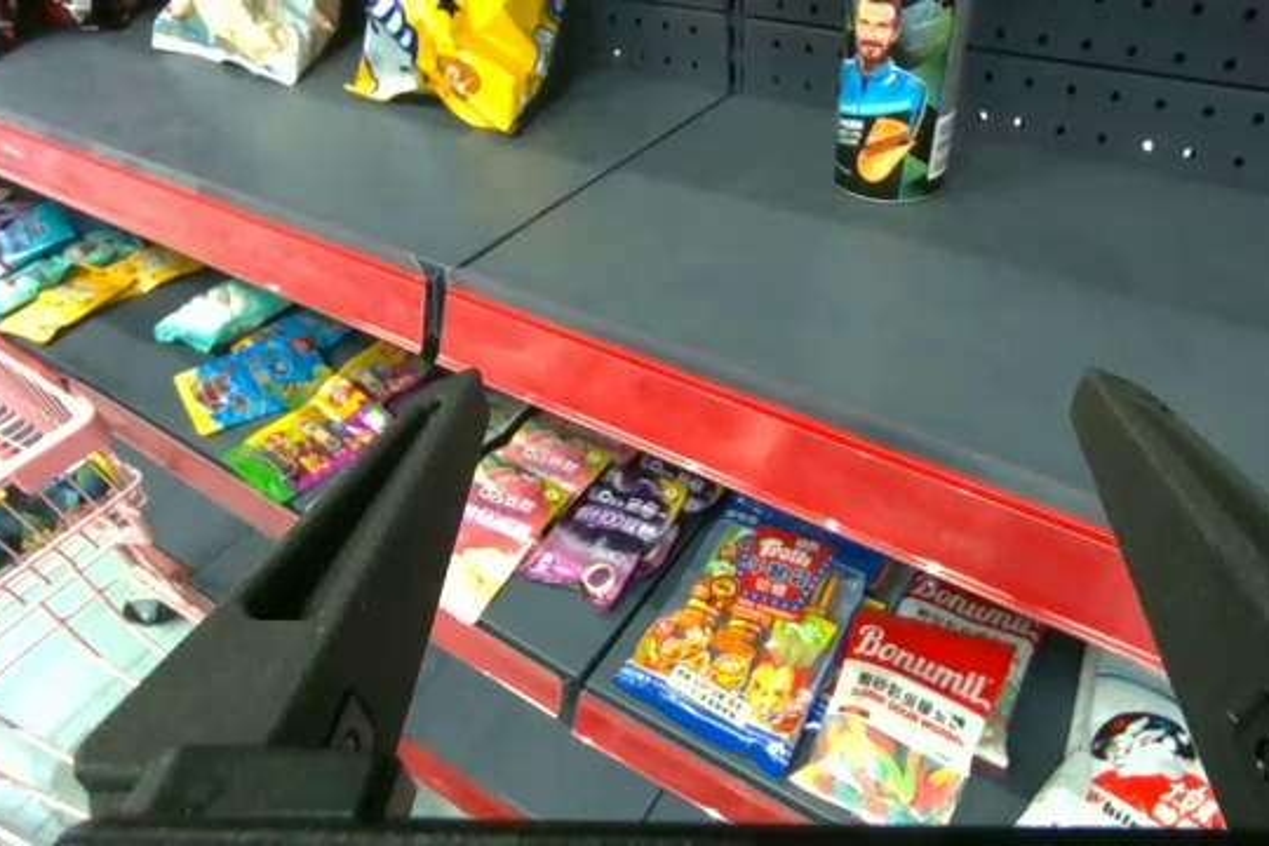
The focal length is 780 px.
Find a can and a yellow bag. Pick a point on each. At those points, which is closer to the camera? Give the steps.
Can: pixel (903, 34), depth ~ 37.1 cm
Yellow bag: pixel (454, 48), depth ~ 49.8 cm
Depths: 37.1 < 49.8
Answer: can
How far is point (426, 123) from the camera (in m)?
0.542
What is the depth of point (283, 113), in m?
0.561
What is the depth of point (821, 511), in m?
0.308
